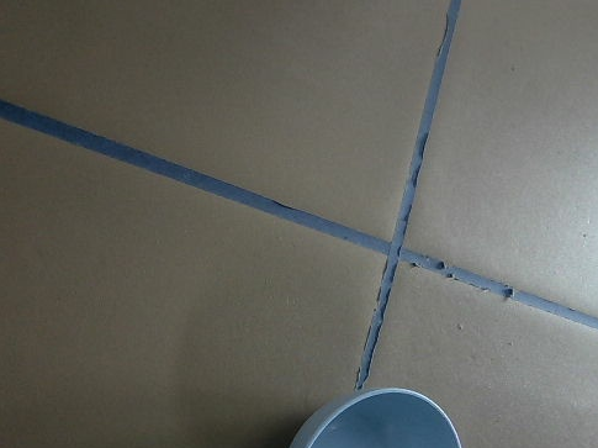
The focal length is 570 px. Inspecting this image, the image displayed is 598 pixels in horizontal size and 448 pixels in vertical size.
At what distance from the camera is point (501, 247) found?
0.480 m

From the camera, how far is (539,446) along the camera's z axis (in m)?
0.492

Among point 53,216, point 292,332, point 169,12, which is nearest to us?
point 53,216

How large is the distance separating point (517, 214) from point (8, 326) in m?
0.392

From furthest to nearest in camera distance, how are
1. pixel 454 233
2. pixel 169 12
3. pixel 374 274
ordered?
pixel 454 233 > pixel 374 274 > pixel 169 12

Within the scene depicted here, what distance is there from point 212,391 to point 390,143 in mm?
222

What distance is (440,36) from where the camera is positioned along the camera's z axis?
46.1 centimetres

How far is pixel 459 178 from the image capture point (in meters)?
0.464

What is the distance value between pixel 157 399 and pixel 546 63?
0.428 metres

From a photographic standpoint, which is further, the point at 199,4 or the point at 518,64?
the point at 518,64

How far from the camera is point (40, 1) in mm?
342

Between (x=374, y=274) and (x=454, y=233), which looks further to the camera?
(x=454, y=233)

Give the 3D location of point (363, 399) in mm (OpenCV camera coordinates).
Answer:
(42, 114, 367)

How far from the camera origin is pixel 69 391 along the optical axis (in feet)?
1.110

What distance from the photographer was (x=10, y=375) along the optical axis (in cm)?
32.6

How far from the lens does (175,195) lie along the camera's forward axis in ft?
1.210

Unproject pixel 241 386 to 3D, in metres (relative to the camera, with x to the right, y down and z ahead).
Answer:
(-0.039, 0.109, 0.381)

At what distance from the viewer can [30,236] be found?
0.334 m

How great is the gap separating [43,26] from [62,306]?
0.161 meters

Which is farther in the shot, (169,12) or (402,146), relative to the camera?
(402,146)

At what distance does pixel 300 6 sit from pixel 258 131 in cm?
9.6

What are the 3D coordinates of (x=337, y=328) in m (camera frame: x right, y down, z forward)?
(0.028, 0.076, 0.413)

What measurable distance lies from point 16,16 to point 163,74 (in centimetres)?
8.4
